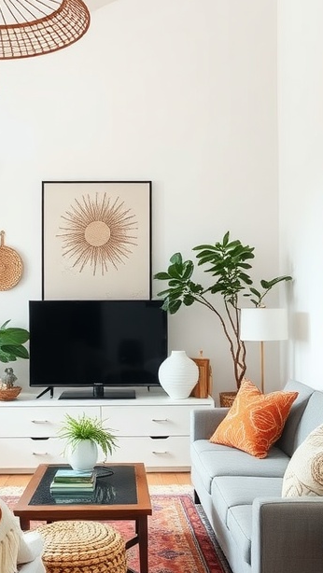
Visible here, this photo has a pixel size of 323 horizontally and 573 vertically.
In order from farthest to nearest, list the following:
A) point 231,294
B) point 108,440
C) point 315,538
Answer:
point 231,294 → point 108,440 → point 315,538

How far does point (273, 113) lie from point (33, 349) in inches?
106

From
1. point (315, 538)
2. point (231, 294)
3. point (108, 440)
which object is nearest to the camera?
point (315, 538)

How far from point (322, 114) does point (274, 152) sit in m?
1.32

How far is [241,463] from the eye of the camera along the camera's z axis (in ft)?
12.4

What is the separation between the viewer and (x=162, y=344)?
553 centimetres

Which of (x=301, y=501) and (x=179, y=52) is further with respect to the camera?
(x=179, y=52)

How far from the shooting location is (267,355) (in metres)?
5.86

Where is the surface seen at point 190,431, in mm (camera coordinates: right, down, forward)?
(189, 935, 4599)

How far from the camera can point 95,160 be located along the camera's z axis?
579 centimetres

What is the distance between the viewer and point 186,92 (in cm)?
586

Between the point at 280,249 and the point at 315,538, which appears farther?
the point at 280,249

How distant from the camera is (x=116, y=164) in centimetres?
581

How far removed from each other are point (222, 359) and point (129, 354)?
2.69ft

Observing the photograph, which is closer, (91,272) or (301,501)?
(301,501)

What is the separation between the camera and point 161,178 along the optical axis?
582cm

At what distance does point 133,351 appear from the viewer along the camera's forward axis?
5.51 meters

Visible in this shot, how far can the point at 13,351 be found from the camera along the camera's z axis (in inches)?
212

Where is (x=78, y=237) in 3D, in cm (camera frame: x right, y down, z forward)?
(-66, -39, 575)

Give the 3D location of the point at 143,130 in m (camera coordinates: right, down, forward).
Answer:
(-0.15, -1.26, 5.83)

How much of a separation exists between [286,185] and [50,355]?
224 centimetres

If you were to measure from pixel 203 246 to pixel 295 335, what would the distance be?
3.09 feet

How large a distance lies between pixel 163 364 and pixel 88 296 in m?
0.86
